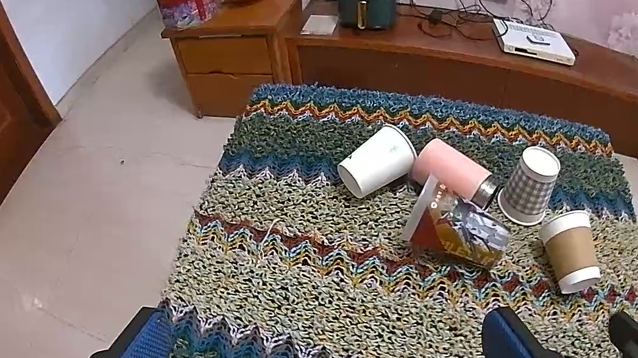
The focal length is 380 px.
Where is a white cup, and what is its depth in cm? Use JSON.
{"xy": [378, 161], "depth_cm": 45.9}
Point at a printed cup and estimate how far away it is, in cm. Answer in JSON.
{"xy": [456, 231], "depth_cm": 38.3}
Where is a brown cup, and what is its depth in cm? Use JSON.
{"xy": [571, 251], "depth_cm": 36.0}
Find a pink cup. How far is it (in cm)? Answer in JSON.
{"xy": [453, 171], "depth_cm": 44.0}
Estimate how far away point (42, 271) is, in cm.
120.3
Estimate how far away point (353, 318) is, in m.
0.397
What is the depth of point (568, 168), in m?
0.501
